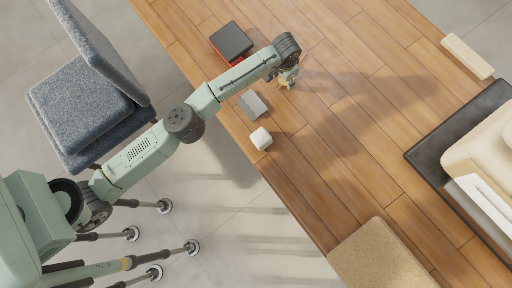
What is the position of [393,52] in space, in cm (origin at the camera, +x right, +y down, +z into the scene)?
(50.3, -33.5, 112.4)

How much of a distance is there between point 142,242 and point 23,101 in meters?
1.347

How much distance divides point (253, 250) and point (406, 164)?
3.421 ft

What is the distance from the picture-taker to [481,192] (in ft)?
2.713

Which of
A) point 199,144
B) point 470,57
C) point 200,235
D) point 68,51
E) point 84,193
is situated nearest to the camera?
point 84,193

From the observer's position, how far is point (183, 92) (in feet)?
6.704

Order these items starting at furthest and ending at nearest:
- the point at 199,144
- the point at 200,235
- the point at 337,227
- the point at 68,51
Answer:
the point at 68,51
the point at 199,144
the point at 200,235
the point at 337,227

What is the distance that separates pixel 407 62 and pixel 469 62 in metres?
0.196

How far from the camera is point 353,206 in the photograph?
1007 millimetres

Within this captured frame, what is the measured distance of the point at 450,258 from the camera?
36.98 inches

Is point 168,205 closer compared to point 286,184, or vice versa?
point 286,184

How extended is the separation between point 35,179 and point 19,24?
225.2 cm

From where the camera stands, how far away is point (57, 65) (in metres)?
2.203

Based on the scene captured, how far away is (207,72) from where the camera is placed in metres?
1.184

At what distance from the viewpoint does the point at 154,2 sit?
1.292m

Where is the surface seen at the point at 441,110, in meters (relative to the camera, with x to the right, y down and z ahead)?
(0.636, -0.115, 1.053)

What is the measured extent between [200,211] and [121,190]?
40.00 inches

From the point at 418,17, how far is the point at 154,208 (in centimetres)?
166.7

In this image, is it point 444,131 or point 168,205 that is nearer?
point 444,131

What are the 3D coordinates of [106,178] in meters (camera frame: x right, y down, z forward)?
(-0.406, 0.094, 0.833)

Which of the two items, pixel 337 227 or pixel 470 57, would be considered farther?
pixel 470 57

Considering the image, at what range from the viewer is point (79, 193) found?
2.511 ft

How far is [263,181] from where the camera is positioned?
6.040 feet
